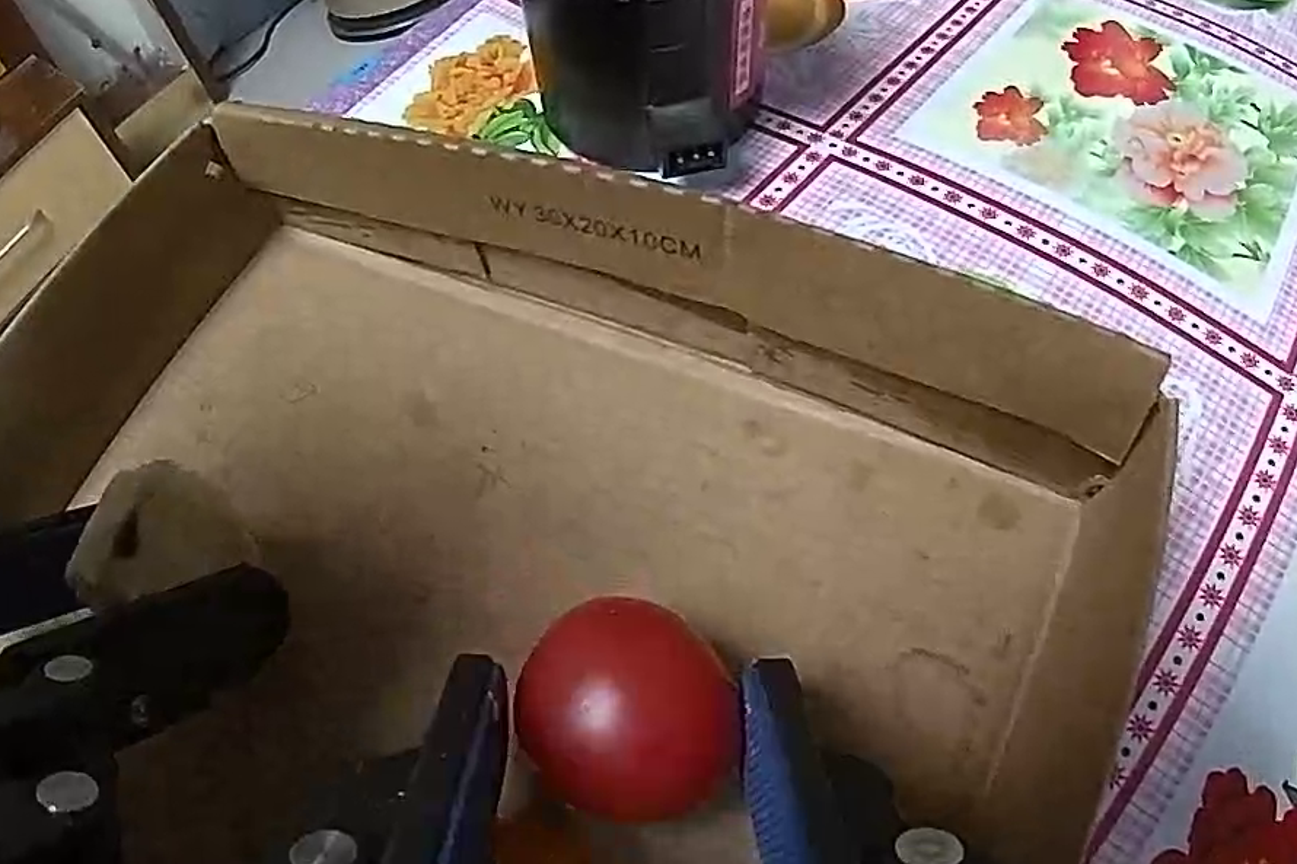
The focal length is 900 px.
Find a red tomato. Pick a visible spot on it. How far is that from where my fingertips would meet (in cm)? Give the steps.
Where the fingertips would meet: at (620, 700), depth ≈ 12.9 cm
Red tomato: at (628, 708), depth ≈ 11.1 cm
Ahead = object depth - fingertip depth = 11.1 - 12.9 = -1.8 cm
Right of the fingertips ≈ 0.1 cm
Down from the fingertips ≈ -0.4 cm
Distance = sqrt(ahead^2 + right^2 + down^2) = sqrt((-1.8)^2 + 0.1^2 + (-0.4)^2) = 1.8 cm
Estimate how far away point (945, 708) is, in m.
0.129
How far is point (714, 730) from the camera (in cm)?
11.3
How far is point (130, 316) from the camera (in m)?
0.184
